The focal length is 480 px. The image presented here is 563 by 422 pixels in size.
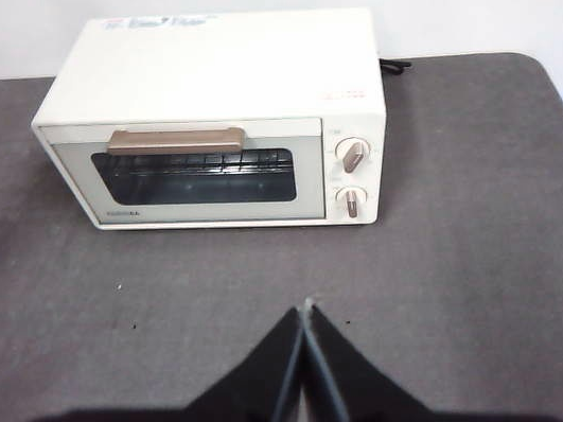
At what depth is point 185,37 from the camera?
57.9cm

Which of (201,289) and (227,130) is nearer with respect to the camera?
(227,130)

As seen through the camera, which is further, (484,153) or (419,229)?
(484,153)

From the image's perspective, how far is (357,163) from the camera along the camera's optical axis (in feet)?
1.645

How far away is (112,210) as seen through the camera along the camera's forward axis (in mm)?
603

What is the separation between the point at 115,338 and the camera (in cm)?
55.5

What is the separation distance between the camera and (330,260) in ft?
1.985

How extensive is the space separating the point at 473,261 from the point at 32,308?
0.541 metres

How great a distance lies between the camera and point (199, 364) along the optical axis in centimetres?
52.8

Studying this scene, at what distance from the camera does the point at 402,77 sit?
2.777 ft

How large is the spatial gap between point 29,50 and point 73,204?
35.3 centimetres

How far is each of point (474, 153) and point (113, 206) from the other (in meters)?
0.514

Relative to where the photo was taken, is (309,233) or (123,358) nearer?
(123,358)

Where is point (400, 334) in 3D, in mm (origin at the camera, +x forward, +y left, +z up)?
(534, -135, -141)

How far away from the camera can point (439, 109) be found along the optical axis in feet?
2.564

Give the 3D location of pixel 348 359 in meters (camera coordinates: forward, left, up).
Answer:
(0.096, -0.014, -0.030)

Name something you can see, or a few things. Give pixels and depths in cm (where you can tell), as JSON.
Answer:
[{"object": "oven", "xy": [226, 57], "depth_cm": 54.7}, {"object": "dark cable", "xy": [393, 66]}]

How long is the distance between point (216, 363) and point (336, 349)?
0.456 metres
